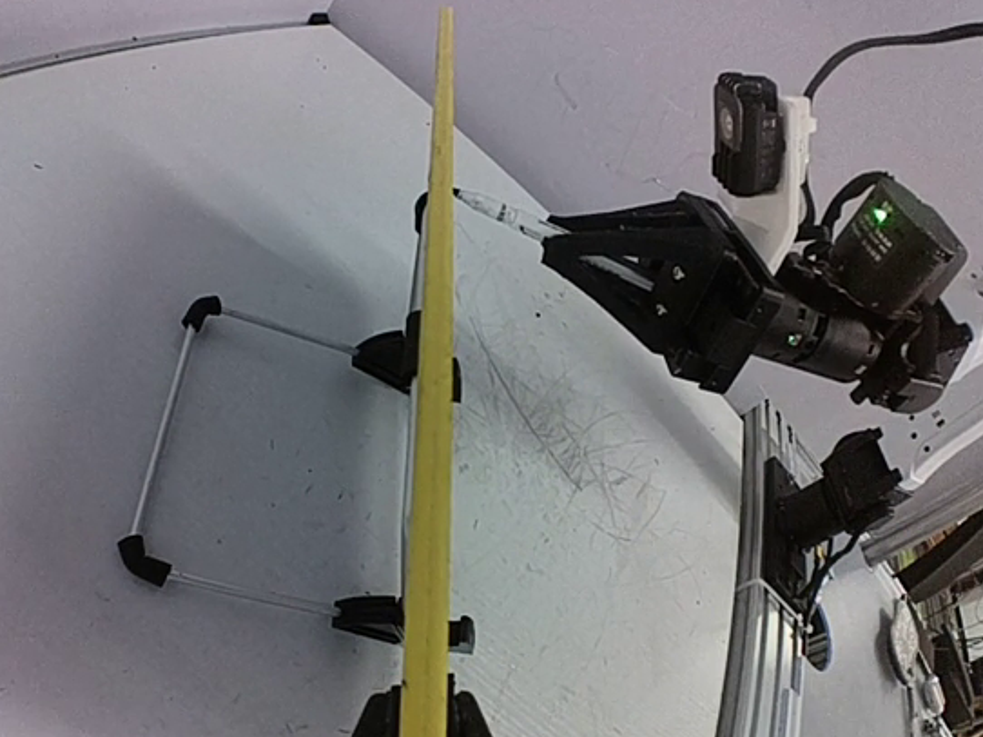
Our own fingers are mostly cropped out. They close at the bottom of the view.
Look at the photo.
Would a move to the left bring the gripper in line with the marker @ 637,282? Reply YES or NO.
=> NO
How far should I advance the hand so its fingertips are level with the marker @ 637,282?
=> It's 0.229 m.
